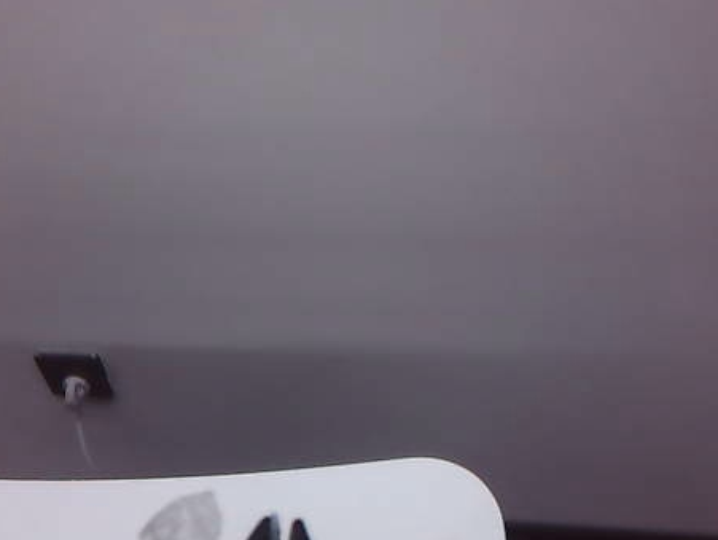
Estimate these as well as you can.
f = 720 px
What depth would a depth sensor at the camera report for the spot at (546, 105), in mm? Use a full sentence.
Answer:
The image puts the spot at (546, 105) at a depth of 653 millimetres.
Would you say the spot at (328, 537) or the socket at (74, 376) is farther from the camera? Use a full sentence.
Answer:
Comparing how far the spot at (328, 537) and the socket at (74, 376) are from the camera, the farther is the socket at (74, 376).
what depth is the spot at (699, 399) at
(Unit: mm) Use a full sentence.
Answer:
The range from the camera to the spot at (699, 399) is 881 millimetres.
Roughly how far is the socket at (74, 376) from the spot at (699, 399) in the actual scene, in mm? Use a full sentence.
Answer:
The socket at (74, 376) and the spot at (699, 399) sit about 795 millimetres from each other.
